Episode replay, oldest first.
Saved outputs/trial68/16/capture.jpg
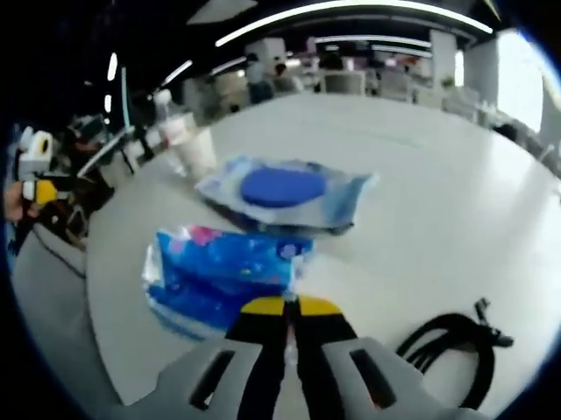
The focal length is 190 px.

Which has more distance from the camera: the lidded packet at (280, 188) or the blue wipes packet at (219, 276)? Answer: the lidded packet
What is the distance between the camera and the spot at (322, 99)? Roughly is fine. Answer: approximately 72 centimetres
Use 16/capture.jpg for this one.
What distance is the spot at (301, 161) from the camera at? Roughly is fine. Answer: approximately 27 centimetres
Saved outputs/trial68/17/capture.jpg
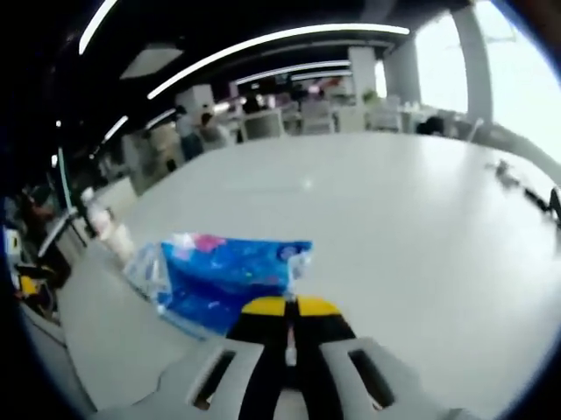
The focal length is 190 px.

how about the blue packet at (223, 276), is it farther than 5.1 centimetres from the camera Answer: yep
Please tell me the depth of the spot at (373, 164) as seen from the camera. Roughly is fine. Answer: approximately 46 centimetres
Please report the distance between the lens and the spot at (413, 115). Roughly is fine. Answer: approximately 210 centimetres
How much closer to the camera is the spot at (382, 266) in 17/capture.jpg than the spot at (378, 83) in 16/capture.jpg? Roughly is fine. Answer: 185 centimetres
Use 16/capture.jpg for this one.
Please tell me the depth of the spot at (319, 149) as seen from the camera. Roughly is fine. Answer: approximately 31 centimetres
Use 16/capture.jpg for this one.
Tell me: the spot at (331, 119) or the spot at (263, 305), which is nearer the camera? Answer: the spot at (263, 305)
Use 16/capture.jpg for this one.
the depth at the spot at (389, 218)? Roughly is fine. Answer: approximately 17 centimetres
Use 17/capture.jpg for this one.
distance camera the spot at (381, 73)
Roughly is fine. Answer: approximately 377 centimetres
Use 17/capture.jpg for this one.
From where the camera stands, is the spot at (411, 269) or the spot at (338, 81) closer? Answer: the spot at (411, 269)
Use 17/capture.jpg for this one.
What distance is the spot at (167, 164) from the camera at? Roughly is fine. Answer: approximately 399 centimetres
